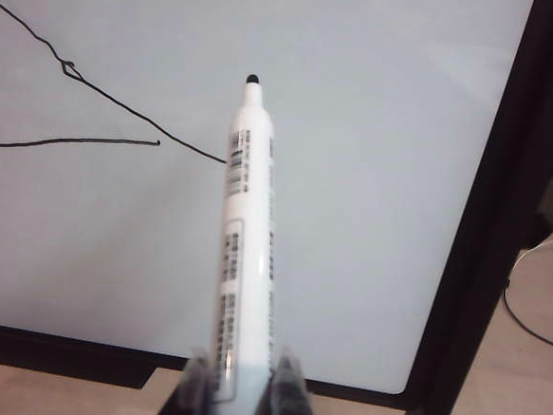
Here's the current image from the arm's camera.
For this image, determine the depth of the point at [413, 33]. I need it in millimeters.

235 mm

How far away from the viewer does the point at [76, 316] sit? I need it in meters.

0.388 m

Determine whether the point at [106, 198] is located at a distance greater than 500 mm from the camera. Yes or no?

no

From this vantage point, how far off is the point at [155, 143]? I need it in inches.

11.5 in

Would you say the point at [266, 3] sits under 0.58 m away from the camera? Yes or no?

yes

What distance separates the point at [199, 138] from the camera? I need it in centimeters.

28.6 cm

